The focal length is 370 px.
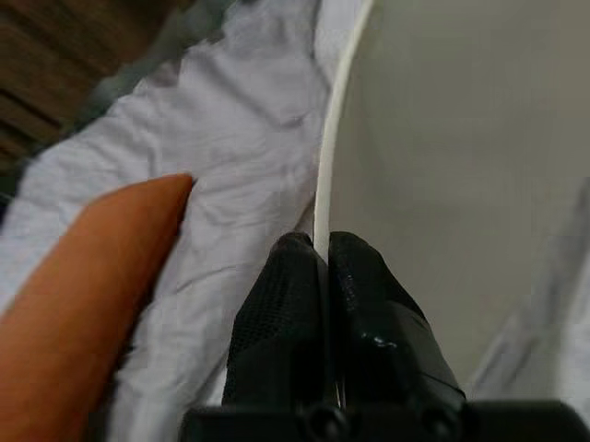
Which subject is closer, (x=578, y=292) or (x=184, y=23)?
(x=578, y=292)

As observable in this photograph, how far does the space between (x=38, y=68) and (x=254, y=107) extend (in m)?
0.776

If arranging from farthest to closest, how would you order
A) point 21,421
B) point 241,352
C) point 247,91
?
point 247,91 → point 21,421 → point 241,352

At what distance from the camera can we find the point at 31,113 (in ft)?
3.640

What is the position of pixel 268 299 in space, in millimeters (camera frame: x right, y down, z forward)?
(-5, 15, 67)

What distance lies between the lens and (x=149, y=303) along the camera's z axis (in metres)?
0.494

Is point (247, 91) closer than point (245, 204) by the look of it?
No

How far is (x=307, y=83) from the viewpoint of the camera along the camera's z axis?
1.803ft

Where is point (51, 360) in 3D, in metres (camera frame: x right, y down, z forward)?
(-0.263, 0.153, 0.399)

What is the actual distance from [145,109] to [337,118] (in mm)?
1023

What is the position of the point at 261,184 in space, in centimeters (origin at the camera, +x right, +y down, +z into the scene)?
(-4.7, -4.5, 51.1)

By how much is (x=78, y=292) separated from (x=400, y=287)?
1.598ft

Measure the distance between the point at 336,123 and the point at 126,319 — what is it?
1.479ft

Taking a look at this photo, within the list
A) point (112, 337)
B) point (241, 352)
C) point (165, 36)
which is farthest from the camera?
point (165, 36)

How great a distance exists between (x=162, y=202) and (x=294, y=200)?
24.3 cm

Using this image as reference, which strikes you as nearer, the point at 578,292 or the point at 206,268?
the point at 578,292

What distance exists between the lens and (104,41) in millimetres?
958

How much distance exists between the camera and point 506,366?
249 mm

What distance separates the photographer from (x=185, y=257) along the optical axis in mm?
520

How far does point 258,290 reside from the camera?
2.88 inches

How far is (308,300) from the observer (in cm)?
6.7

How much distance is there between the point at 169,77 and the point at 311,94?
0.611 m

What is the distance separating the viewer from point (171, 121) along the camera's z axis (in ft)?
2.806
